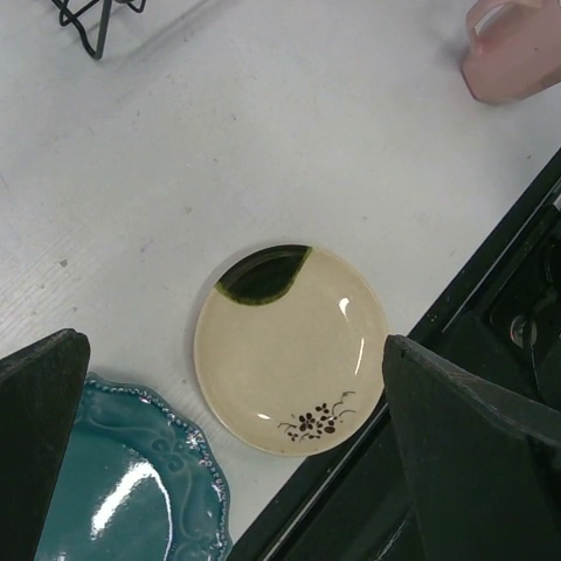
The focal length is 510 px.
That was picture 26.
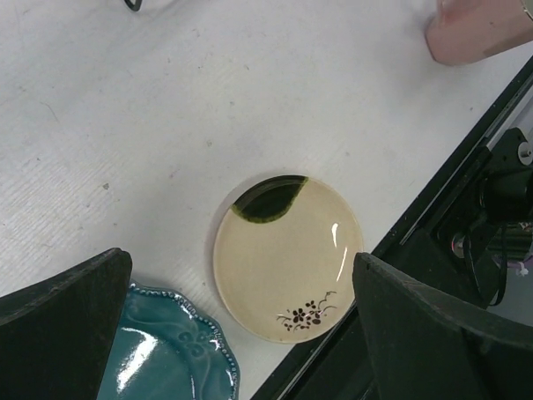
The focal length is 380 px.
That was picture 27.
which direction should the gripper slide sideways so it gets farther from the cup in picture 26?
left

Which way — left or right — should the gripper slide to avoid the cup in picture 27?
left

